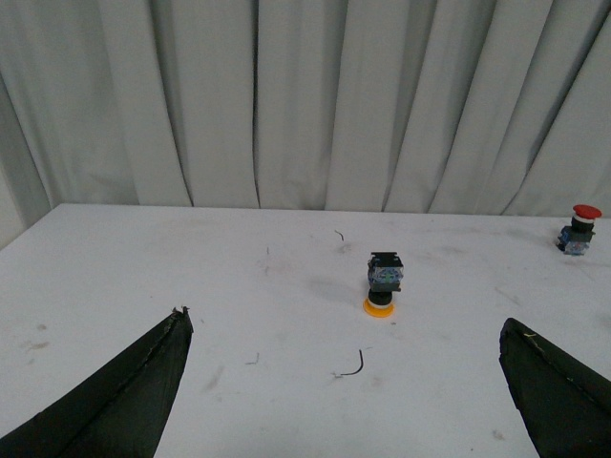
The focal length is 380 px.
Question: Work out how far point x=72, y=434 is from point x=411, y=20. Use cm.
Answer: 58.9 centimeters

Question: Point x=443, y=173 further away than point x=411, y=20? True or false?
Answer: true

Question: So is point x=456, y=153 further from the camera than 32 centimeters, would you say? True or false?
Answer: true

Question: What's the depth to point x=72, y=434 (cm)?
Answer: 6.0 centimeters

